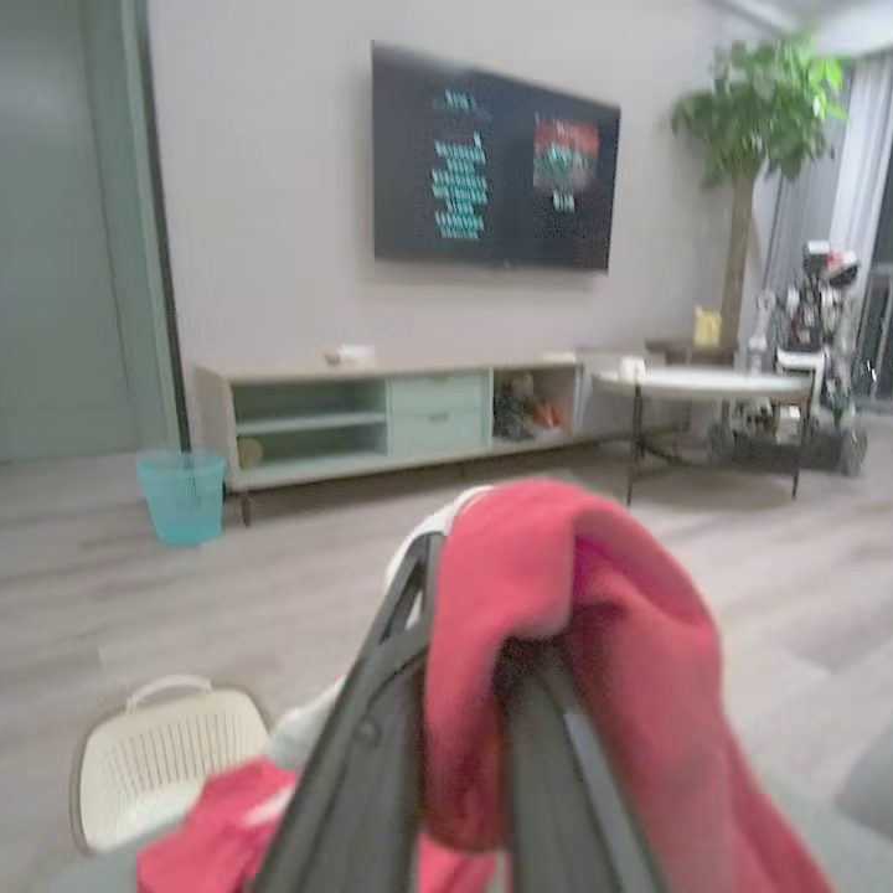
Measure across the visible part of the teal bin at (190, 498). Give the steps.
True size ≈ 22.3 cm
Opposite edges: (145, 498), (222, 498)
Apparent size = 222 - 145 = 77 px
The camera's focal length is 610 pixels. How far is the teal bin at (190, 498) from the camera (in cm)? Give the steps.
Distance from the camera = focal length * true size / apparent size = 610 * 22.3 / 77 = 176.7 cm
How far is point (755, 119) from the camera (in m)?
2.977
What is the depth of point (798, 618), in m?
1.456
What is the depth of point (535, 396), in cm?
284.5
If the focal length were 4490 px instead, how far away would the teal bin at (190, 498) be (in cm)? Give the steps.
Distance from the camera = focal length * true size / apparent size = 4490 * 22.3 / 77 = 1300.4 cm
